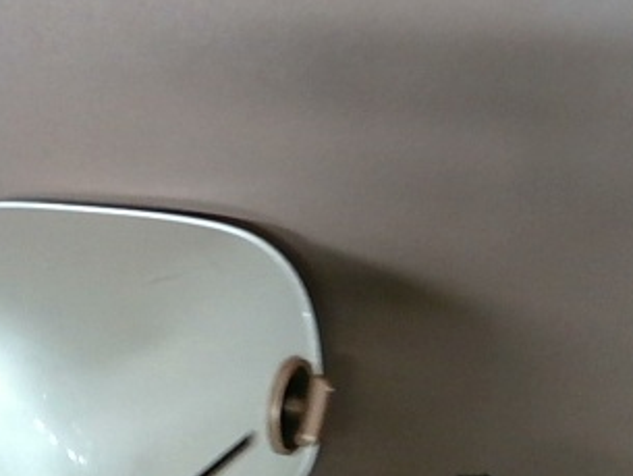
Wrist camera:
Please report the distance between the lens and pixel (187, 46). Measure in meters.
0.368 meters
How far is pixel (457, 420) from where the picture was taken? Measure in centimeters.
35.4 centimeters
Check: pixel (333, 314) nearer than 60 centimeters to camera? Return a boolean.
True
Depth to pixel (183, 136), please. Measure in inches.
15.0 inches
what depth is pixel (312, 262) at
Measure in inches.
14.4 inches
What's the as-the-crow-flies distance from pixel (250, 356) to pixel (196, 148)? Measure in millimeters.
116 millimeters
